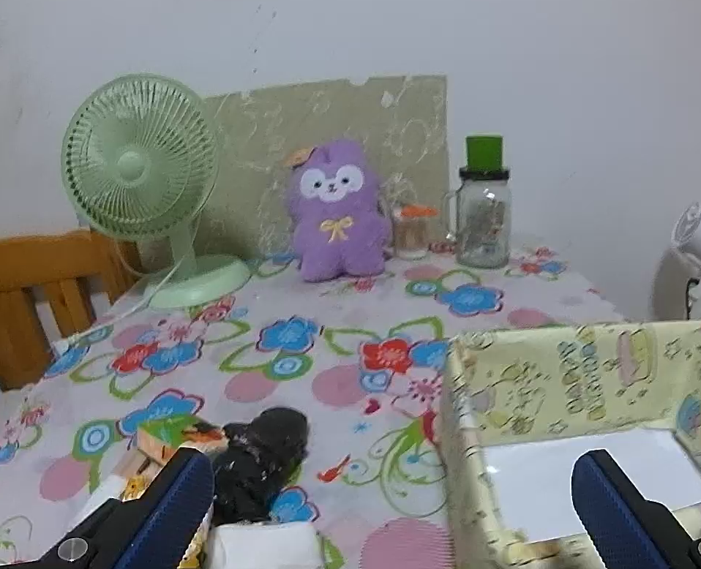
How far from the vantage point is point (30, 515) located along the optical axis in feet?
0.859

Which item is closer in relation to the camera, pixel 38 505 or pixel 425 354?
pixel 38 505

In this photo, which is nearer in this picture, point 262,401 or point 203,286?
point 262,401

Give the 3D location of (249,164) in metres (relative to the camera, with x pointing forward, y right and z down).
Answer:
(0.723, -0.169, -0.201)

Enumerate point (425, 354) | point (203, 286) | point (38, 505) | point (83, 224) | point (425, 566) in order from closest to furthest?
point (425, 566), point (38, 505), point (425, 354), point (203, 286), point (83, 224)

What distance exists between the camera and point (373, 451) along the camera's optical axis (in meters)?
0.317

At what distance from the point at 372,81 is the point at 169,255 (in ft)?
1.530

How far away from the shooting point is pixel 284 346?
1.565ft

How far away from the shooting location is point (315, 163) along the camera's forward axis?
0.669 meters

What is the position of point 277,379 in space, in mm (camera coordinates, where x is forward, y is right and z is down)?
(417, -70, 89)

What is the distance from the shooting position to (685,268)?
758 mm

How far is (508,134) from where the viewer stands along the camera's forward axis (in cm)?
69.3

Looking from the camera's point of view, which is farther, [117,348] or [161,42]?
[161,42]

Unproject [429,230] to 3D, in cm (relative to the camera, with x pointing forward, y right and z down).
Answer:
(71.9, 12.7, -8.9)

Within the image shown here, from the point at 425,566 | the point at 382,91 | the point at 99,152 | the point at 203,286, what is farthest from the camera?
the point at 382,91

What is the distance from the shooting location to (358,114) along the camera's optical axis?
0.691m

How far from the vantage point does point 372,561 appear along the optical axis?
0.747 feet

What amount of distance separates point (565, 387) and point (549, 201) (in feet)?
1.818

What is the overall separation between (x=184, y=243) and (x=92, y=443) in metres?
0.357

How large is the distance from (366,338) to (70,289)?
642 mm

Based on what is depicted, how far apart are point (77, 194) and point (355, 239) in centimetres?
39.3

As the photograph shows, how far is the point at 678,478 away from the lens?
22.8 cm

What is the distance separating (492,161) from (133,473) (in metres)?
0.553
